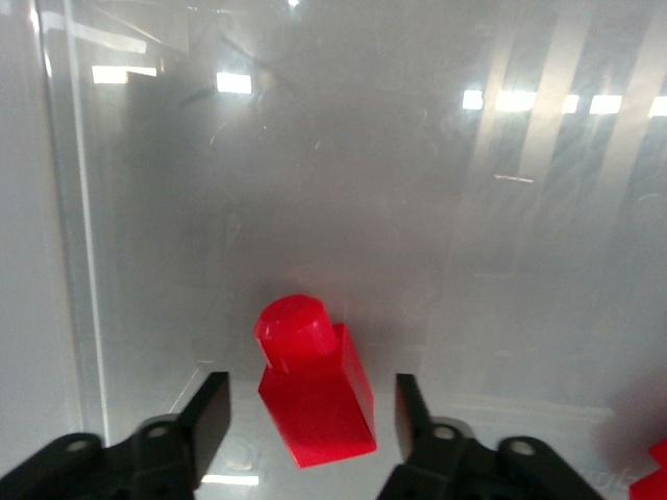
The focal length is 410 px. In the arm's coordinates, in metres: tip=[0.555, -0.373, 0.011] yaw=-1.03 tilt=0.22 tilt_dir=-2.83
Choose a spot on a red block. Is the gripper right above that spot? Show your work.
Red block: at (313, 401)
Spot straight below the gripper: (311, 407)
Gap right in the picture ≈ 0.004 m
Gap up in the picture ≈ 0.021 m
Picture right, in the arm's axes = (cos(yaw), sin(yaw)) = (cos(-1.03), sin(-1.03)) = (0.515, -0.857)
Picture up, in the arm's axes = (-sin(yaw), cos(yaw)) = (0.857, 0.515)
Move = gap right * picture right + gap up * picture up = 0.004 * (0.515, -0.857) + 0.021 * (0.857, 0.515) = (0.020, 0.007) m
New position = tip + move = (0.555, -0.373) + (0.020, 0.007) = (0.575, -0.366) m
Length of the move = sqrt(0.020^2 + 0.007^2) = 0.021 m
Lined up (within 0.02 m)? 0.021 >= 0.02, so no
